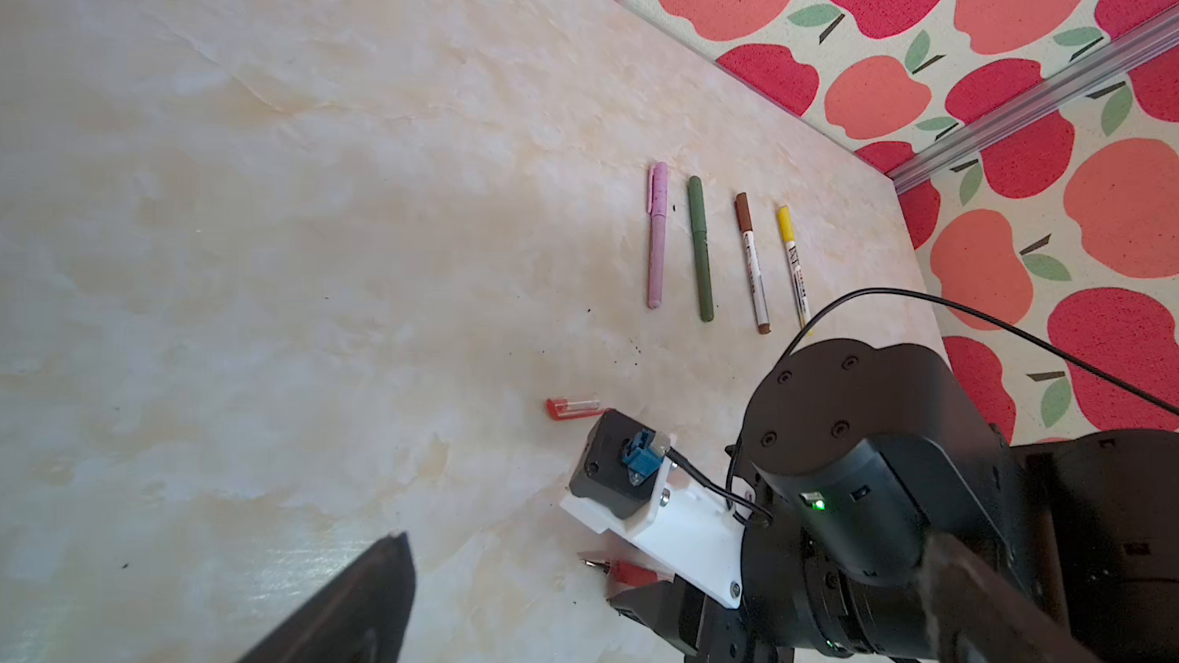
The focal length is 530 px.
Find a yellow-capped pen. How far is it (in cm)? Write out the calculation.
Location: (783, 213)
Opposite edges: (782, 207), (806, 323)
Size in pixels = sqrt((806 - 782)^2 + (323 - 207)^2) = 118 px
Physical size: about 12.8 cm
Depth = focal length * physical size / size in pixels = 530 * 12.8 / 118 = 57.5 cm
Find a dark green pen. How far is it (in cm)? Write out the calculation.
Location: (695, 184)
Opposite edges: (694, 176), (707, 320)
Size in pixels = sqrt((707 - 694)^2 + (320 - 176)^2) = 145 px
Physical size: about 13.7 cm
Depth = focal length * physical size / size in pixels = 530 * 13.7 / 145 = 50.1 cm
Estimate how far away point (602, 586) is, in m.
0.312
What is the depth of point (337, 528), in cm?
24.2
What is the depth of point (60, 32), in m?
0.243
